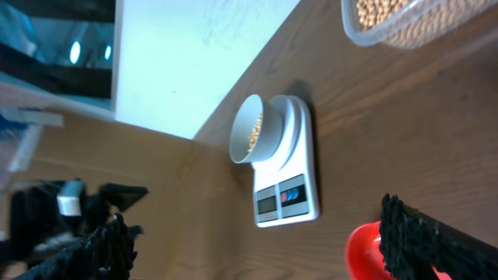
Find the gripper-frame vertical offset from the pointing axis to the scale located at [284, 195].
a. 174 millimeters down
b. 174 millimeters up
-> a
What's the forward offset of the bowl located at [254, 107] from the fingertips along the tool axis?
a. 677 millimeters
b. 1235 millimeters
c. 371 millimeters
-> c
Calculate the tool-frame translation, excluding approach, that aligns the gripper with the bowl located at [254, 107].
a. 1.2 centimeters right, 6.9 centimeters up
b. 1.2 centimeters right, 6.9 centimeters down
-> b
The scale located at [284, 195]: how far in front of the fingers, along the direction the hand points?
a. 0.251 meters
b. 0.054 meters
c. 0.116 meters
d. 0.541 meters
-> a
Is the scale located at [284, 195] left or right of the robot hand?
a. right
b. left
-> a
